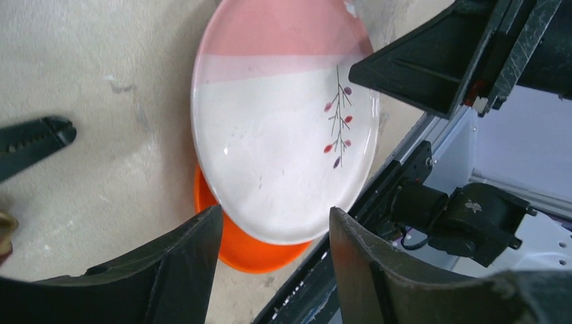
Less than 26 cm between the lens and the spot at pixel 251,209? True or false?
True.

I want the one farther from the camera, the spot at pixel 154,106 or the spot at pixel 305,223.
The spot at pixel 305,223.

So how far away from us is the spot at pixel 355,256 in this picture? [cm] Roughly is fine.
Approximately 9 cm.

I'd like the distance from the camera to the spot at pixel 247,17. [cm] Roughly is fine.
Approximately 19 cm.

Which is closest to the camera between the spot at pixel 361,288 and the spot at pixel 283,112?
The spot at pixel 361,288.

